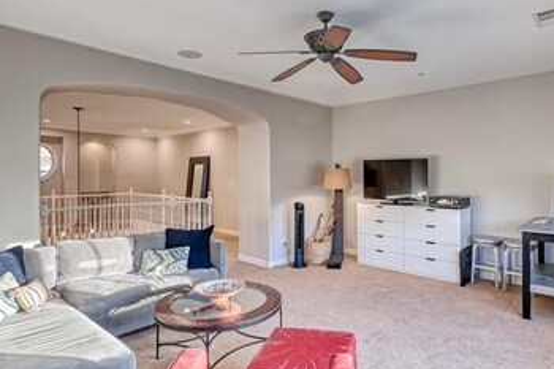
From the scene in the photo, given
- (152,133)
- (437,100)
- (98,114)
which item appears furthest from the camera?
(152,133)

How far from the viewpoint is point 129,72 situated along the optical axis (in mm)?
4254

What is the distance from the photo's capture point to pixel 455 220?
464 centimetres

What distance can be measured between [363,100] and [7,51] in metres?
4.51

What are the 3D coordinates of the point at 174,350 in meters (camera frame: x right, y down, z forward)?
(-0.77, 1.30, 3.13)

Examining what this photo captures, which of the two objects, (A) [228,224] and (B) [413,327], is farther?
(A) [228,224]

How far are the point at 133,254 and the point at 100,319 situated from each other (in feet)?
2.87

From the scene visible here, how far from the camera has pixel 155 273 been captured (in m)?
3.77

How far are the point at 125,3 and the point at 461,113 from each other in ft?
13.9

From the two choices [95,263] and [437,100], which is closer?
[95,263]

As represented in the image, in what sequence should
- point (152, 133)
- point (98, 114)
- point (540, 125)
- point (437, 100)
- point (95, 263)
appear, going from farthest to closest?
point (152, 133)
point (98, 114)
point (437, 100)
point (540, 125)
point (95, 263)

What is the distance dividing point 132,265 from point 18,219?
1.02 metres

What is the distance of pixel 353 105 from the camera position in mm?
6361

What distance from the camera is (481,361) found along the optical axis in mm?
2701

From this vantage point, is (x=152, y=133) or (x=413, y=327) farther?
(x=152, y=133)

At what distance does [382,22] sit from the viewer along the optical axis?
3032 mm

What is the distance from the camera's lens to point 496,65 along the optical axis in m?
4.08

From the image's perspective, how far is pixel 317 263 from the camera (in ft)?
19.1

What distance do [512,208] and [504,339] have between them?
2161mm

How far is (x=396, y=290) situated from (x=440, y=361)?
1723mm

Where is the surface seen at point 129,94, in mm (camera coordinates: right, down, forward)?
(-1692, -1062, 4726)

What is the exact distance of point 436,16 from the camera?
9.48ft

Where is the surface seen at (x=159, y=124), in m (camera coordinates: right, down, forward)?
(-2.58, -1.36, 9.02)
